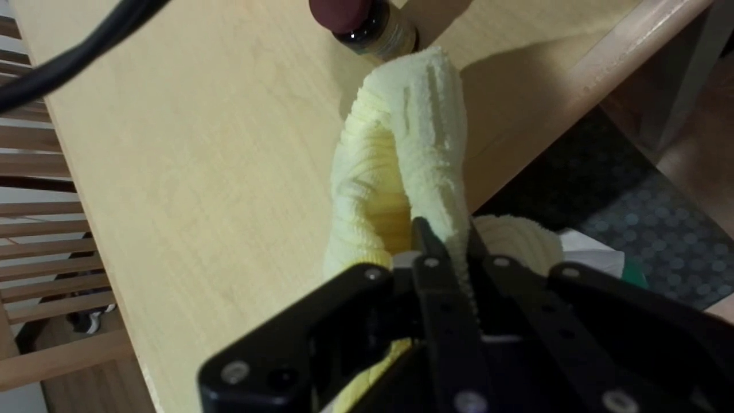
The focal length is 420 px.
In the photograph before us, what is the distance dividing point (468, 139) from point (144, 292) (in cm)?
44.8

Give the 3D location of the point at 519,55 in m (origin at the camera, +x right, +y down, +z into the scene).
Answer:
(0.110, -0.111, 0.309)

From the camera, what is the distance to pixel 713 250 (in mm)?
489

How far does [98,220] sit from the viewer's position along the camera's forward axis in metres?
0.605

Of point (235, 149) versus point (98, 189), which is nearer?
point (235, 149)

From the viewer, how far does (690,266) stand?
0.496 meters

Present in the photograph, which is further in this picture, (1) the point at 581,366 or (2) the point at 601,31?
(2) the point at 601,31

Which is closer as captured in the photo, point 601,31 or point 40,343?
point 601,31

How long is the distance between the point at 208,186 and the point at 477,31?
1.080ft

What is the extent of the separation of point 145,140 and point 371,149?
18.71 inches

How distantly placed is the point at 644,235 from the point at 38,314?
90.3 centimetres

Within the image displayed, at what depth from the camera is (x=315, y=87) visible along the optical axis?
0.406m

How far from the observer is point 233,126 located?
18.29 inches

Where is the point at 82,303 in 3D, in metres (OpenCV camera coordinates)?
(-0.508, 0.170, 0.745)

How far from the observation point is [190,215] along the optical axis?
1.620 feet

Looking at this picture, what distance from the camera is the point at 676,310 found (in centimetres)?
10.5

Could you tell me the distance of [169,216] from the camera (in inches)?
20.29

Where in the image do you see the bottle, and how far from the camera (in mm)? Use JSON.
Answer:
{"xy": [375, 32], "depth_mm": 305}
